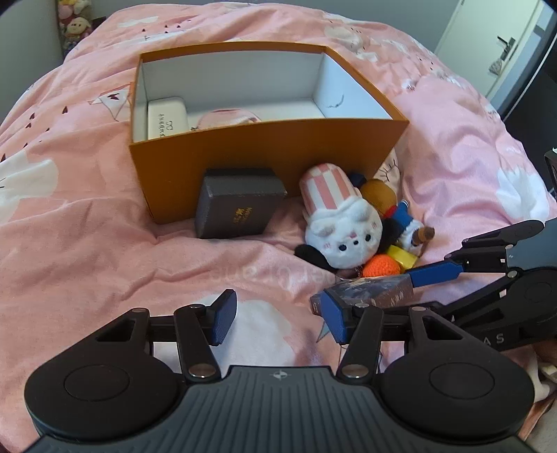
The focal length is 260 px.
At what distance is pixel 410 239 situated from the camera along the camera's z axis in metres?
0.214

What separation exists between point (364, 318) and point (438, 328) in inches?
1.13

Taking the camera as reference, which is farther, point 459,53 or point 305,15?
point 459,53

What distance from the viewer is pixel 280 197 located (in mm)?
208

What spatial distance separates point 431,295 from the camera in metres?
0.202

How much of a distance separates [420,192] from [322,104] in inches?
7.74

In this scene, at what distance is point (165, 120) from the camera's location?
10.60 inches

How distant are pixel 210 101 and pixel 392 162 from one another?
263 mm

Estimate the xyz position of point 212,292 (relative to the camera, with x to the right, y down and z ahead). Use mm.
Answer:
(-48, 49, 180)

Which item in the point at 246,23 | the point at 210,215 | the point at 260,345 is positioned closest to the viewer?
the point at 260,345

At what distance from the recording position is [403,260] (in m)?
0.213

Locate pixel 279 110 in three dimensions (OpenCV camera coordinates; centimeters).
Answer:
(0.2, -16.9, 35.3)

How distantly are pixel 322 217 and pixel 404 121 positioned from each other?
130mm

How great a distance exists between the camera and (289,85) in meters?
0.351

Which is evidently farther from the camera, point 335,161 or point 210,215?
point 335,161

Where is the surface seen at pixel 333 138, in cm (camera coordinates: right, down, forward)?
(4.8, -7.5, 21.0)

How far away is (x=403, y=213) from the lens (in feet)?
0.728

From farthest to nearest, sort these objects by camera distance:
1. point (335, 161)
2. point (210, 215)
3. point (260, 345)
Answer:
point (335, 161), point (210, 215), point (260, 345)

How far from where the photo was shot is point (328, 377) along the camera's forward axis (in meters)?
0.056

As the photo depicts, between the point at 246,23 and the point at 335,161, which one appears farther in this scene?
the point at 246,23

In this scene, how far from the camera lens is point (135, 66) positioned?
295mm

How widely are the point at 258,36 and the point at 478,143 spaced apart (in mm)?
418

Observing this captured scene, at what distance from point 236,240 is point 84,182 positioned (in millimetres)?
152
